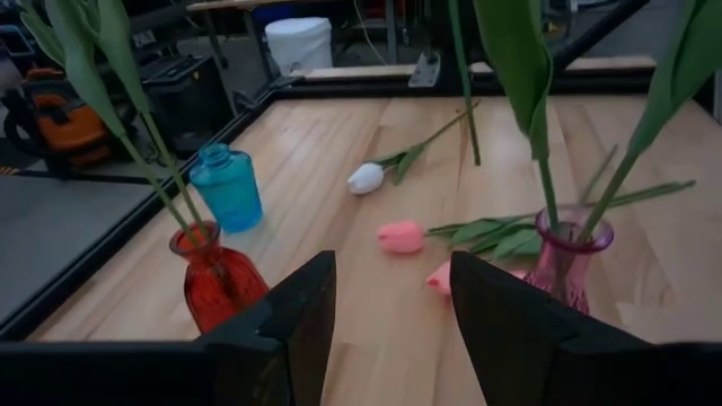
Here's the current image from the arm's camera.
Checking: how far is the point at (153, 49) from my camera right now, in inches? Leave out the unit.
124.4

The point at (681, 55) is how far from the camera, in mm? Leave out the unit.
126

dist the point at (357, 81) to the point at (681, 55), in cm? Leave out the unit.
67.0

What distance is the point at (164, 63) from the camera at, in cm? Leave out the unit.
237.0

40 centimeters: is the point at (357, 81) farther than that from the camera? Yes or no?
yes

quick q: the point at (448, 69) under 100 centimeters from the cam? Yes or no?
yes

